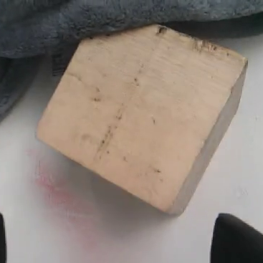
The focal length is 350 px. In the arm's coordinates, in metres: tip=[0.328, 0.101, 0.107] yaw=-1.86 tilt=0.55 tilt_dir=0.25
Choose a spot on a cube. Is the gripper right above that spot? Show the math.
Cube: pixel (140, 115)
Going straight down, the gripper lands at: (158, 227)
Offset right in the picture ≈ 0.003 m
Offset up in the picture ≈ 0.058 m
Picture right, in the arm's axes = (cos(yaw), sin(yaw)) = (cos(-1.86), sin(-1.86)) = (-0.285, -0.958)
Picture up, in the arm's axes = (-sin(yaw), cos(yaw)) = (0.958, -0.285)
Move = offset right × picture right + offset up × picture up = 0.003 × (-0.285, -0.958) + 0.058 × (0.958, -0.285) = (0.055, -0.019) m
New position = tip + move = (0.328, 0.101) + (0.055, -0.019) = (0.383, 0.082) m
Length of the move = √(0.055² + (-0.019)²) = 0.058 m
Lined up (within 0.02 m)? 0.058 ≥ 0.02, so no
